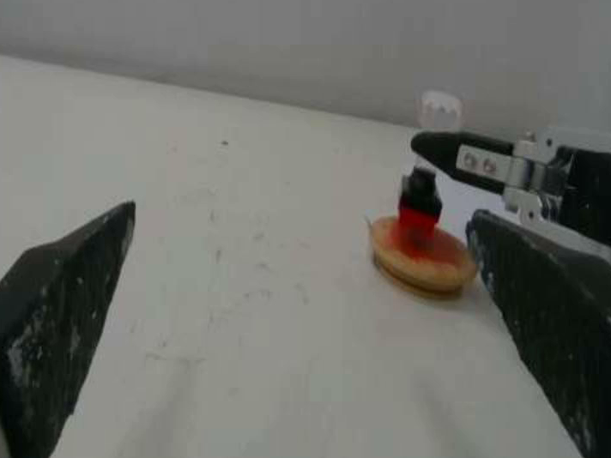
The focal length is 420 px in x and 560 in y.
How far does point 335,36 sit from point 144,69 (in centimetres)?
27.5

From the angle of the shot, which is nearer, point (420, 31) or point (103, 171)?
point (103, 171)

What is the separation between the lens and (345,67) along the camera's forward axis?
0.596m

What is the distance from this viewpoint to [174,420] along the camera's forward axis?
169 mm

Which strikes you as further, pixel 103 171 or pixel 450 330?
pixel 103 171

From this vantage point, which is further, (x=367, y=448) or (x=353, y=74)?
(x=353, y=74)

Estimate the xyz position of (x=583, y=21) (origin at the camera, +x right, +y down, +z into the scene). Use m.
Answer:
(0.376, -0.213, 0.593)

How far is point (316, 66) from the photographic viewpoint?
593 mm

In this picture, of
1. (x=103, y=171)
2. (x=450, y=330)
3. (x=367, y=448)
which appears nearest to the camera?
(x=367, y=448)

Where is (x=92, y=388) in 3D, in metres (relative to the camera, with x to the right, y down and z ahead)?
(-0.091, 0.051, 0.173)

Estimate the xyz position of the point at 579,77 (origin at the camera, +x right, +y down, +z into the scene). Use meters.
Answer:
(0.385, -0.161, 0.616)

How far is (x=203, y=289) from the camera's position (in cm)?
24.0

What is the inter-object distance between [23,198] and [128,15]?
0.347 meters

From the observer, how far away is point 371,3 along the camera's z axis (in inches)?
22.56

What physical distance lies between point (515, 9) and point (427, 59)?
122 millimetres

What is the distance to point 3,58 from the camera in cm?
57.2

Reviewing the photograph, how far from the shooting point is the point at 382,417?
0.194m

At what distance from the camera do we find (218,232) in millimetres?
297

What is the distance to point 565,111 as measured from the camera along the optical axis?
62.9 centimetres

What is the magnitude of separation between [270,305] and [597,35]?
23.56 inches

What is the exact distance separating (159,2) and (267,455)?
52.7 centimetres

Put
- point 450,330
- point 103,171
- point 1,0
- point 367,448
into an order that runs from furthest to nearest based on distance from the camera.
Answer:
point 1,0 > point 103,171 > point 450,330 > point 367,448

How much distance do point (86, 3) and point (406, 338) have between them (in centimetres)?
55.3
